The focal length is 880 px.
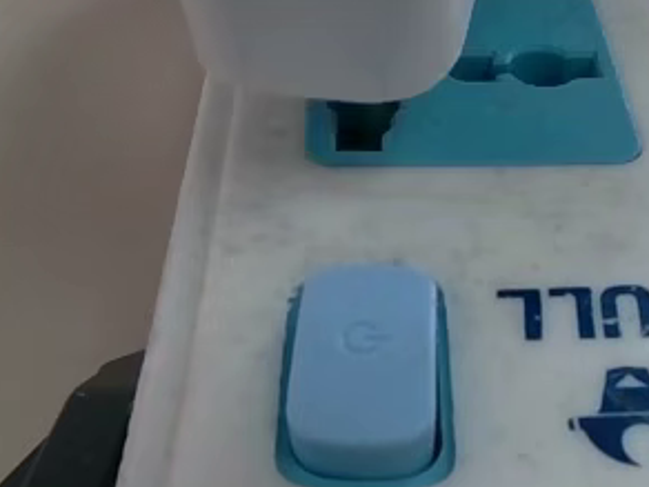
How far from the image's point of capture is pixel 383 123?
88 mm

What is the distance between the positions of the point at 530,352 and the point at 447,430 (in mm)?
10

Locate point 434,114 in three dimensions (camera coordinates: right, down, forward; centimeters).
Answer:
(1.1, -1.3, 8.9)

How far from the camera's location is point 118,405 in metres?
0.080

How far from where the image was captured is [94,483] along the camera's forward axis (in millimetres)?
69

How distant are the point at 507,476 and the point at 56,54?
12.9 centimetres

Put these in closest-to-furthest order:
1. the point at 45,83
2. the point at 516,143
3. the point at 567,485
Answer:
the point at 567,485 → the point at 516,143 → the point at 45,83

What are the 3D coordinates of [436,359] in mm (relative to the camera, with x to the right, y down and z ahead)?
(9, 9, 67)

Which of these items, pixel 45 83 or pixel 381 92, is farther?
pixel 45 83

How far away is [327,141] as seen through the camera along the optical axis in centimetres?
8.7

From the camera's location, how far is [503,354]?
0.232 ft

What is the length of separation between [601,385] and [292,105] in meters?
0.043

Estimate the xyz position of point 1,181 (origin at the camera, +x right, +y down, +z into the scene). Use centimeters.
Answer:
(-5.0, -1.0, 13.9)

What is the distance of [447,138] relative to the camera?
0.282 feet

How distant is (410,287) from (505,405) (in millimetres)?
12

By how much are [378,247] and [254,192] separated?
1.4 centimetres

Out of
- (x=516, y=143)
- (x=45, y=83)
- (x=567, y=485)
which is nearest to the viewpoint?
(x=567, y=485)

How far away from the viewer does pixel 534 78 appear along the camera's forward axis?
0.314ft

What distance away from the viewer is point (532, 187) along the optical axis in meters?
0.081

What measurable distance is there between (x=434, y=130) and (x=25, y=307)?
0.210 feet

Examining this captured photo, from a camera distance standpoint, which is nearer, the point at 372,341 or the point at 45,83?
the point at 372,341

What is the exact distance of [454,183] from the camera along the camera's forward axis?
82mm
